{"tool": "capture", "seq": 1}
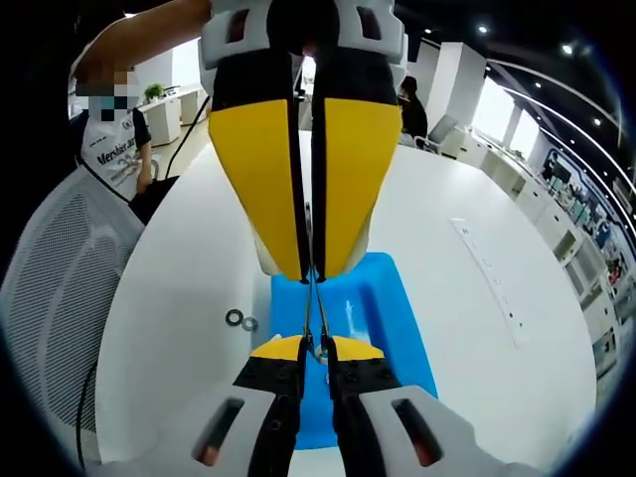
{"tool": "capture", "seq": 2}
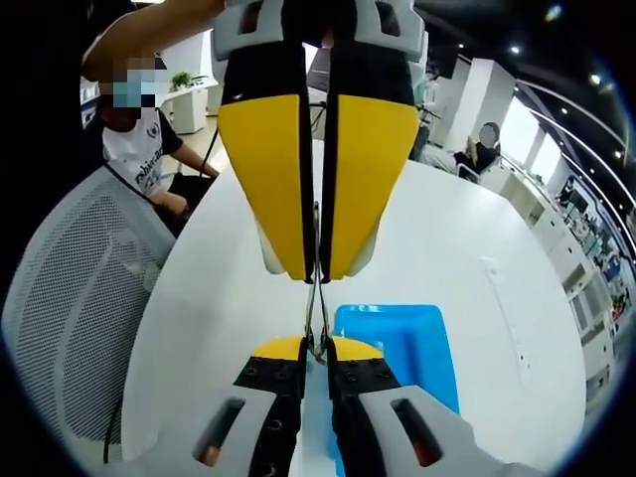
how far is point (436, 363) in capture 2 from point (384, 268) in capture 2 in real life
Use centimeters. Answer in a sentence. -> It's about 15.8 cm.
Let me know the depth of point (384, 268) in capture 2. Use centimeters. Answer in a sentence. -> I'd estimate 29.8 cm.
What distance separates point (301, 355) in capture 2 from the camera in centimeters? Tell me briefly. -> 8.4 cm, roughly.
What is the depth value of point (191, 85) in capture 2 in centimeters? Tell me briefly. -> About 236.2 cm.
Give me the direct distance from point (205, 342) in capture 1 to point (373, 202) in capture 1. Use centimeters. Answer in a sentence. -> That's roughly 20.4 cm.
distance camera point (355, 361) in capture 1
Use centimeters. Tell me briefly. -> Close to 7.8 cm.
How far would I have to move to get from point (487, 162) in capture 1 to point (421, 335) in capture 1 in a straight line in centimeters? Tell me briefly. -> Looks like 307.0 cm.
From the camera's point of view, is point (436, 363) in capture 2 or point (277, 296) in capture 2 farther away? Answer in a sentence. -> Point (277, 296) in capture 2 lies farther out.
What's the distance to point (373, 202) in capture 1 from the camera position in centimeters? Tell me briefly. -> Roughly 5.1 cm from the viewpoint.
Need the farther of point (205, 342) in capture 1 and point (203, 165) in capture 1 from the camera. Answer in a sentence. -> Point (203, 165) in capture 1 is the farther one.
